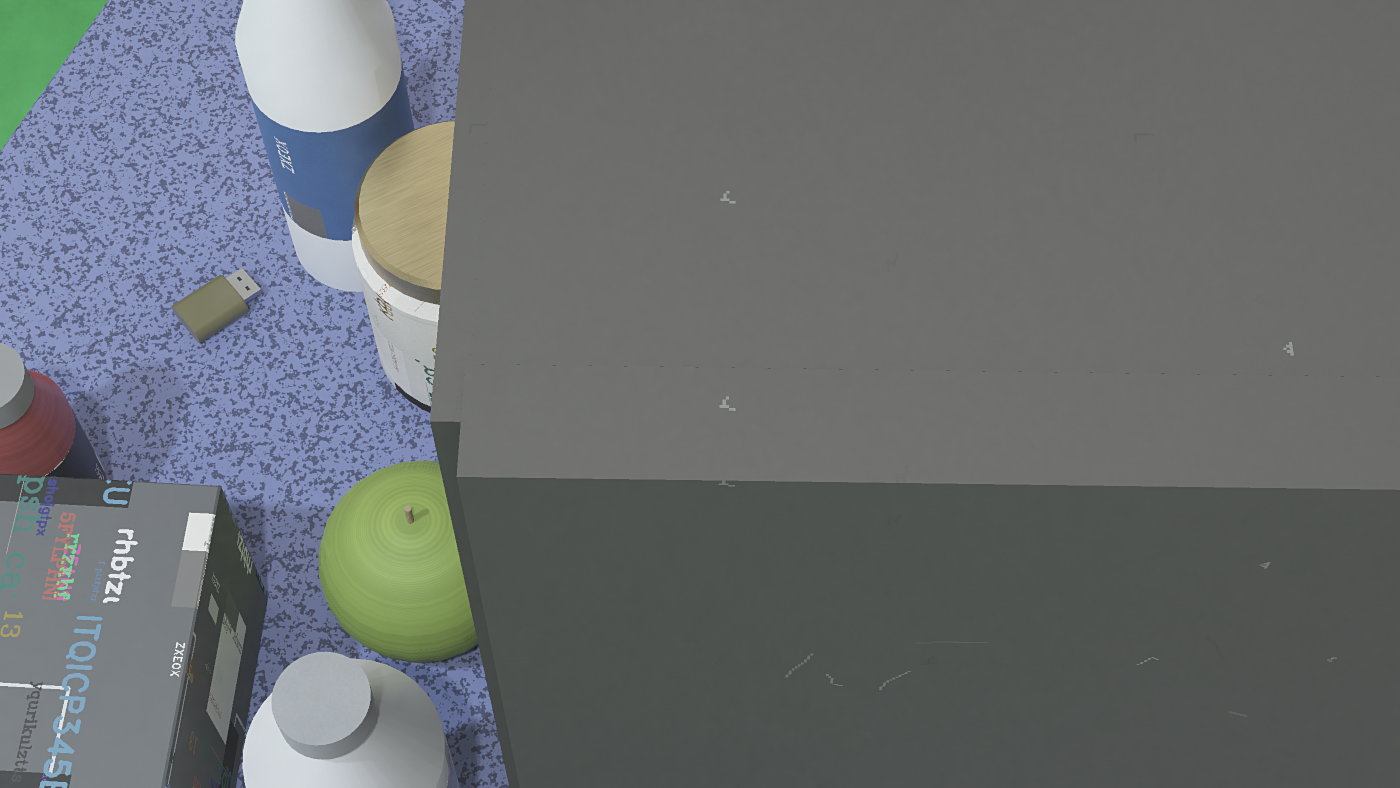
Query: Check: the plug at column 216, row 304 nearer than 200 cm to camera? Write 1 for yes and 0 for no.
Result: 1
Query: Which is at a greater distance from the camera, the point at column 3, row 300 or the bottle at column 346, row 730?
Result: the point at column 3, row 300
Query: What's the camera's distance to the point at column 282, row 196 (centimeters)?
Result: 84.8 cm
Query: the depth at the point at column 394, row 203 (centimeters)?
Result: 78.5 cm
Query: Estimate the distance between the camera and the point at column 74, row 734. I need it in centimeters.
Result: 68.7 cm
